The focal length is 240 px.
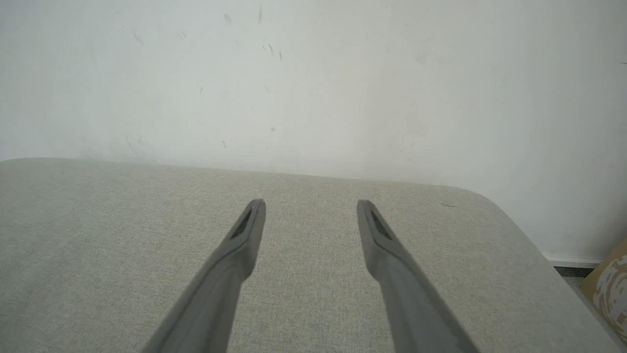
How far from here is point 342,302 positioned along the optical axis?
0.235 m

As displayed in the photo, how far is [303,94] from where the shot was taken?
1.664ft

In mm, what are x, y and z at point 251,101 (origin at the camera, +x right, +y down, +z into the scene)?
(-130, -162, 530)

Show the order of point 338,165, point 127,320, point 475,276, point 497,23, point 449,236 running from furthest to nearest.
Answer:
point 338,165 → point 497,23 → point 449,236 → point 475,276 → point 127,320

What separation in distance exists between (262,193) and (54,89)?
63.6cm

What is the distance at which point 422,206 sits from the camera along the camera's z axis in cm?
38.5

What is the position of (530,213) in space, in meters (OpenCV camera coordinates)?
(0.547, 0.094, 0.581)

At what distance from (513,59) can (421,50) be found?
167 millimetres

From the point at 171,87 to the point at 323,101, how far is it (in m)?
0.341

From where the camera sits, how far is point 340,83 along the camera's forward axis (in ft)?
1.591

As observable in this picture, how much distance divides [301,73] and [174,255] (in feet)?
1.274

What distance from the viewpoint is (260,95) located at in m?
0.520

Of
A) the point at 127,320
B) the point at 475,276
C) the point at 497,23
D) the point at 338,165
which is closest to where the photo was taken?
the point at 127,320

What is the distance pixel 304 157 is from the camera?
58.7 cm

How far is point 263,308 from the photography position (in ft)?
0.744

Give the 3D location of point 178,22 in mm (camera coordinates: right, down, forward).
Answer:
(-258, -298, 462)

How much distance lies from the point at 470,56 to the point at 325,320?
0.494m

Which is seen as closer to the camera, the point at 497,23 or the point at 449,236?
the point at 449,236

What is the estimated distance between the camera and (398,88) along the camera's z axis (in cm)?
47.7

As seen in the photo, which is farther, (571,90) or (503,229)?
(571,90)

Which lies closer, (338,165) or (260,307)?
(260,307)

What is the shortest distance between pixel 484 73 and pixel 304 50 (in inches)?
13.46

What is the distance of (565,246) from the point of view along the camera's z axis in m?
0.617
